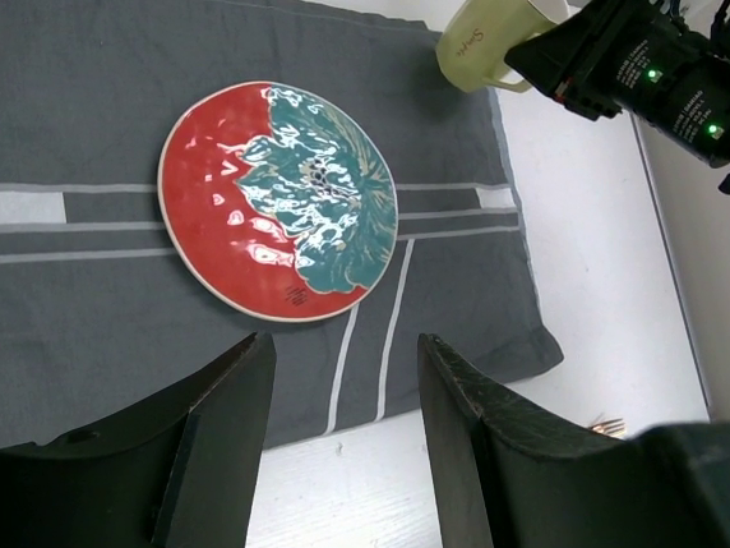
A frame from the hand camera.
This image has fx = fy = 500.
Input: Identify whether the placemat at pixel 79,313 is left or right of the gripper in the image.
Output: left
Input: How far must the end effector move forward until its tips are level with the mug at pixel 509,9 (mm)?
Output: 372 mm
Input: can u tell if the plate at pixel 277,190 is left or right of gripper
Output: left
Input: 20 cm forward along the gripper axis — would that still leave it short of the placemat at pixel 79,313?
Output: no
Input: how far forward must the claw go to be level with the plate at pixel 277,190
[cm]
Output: 26.4 cm
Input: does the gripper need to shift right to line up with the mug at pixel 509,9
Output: yes
